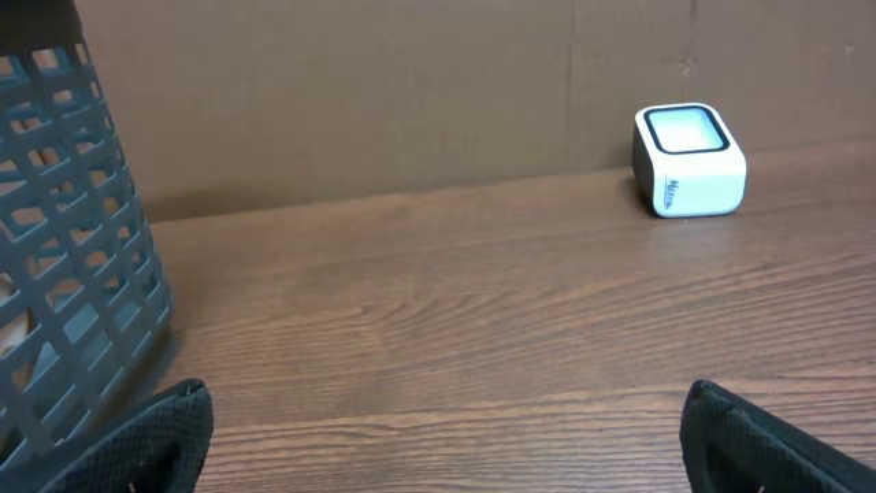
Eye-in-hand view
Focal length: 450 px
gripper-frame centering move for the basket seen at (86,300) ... left: 23cm, down: 8cm
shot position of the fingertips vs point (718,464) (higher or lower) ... higher
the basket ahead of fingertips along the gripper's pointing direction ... 17cm
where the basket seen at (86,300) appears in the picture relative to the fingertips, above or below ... above
